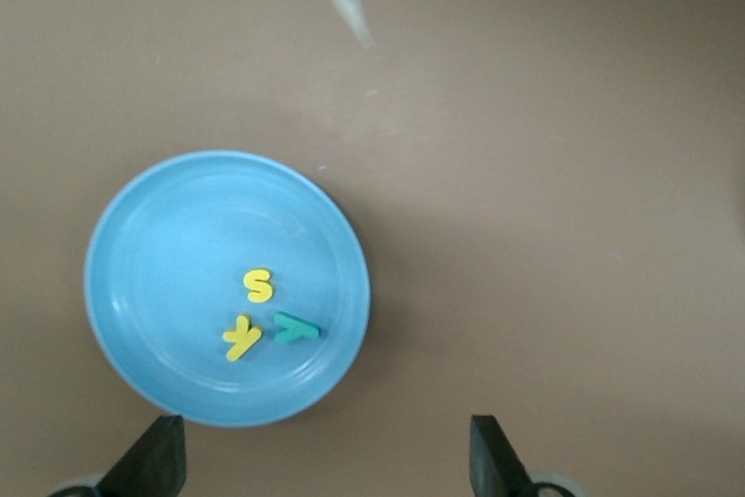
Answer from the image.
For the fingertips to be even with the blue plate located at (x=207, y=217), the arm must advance 185 mm.
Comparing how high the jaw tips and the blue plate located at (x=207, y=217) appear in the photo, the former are lower.
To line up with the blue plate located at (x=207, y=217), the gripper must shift left.
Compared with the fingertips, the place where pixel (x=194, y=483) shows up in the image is lower.
